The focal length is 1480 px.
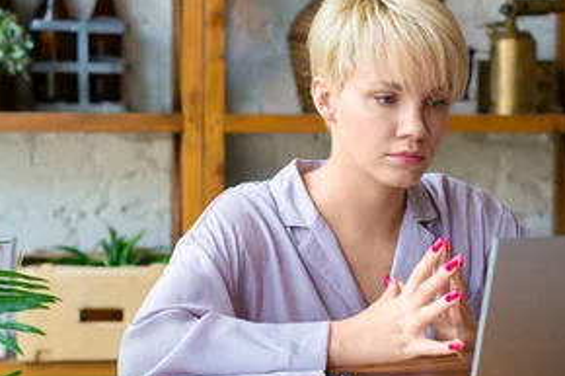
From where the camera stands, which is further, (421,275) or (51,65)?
(51,65)

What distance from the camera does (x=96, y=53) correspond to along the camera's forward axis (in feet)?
11.8

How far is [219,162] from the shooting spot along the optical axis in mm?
3385

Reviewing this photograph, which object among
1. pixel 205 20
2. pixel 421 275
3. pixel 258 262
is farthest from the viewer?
pixel 205 20

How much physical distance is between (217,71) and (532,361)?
1.95 m

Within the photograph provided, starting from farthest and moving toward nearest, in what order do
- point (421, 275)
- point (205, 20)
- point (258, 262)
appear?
point (205, 20) → point (258, 262) → point (421, 275)

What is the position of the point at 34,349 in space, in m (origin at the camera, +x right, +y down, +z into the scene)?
(-0.56, 0.36, 3.30)

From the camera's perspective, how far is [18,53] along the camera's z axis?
3.41 m

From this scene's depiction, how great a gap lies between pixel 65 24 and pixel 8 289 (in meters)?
1.40

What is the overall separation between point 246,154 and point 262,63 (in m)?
0.24

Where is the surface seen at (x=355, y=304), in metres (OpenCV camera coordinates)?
(0.11, 0.17, 2.13)

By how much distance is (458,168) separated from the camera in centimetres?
392

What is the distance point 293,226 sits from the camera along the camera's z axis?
7.07 ft

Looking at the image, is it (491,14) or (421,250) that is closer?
(421,250)

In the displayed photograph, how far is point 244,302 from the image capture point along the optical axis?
211 centimetres

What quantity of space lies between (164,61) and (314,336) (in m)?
2.00

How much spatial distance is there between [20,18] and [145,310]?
1943 millimetres

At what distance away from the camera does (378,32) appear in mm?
2072

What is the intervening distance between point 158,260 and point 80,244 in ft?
1.02

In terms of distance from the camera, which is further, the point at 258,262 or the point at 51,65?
the point at 51,65

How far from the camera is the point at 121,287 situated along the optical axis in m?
3.32

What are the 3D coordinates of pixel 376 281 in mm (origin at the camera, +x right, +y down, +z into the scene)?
(139, 137, 2169)

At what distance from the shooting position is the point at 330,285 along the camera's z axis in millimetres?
2135
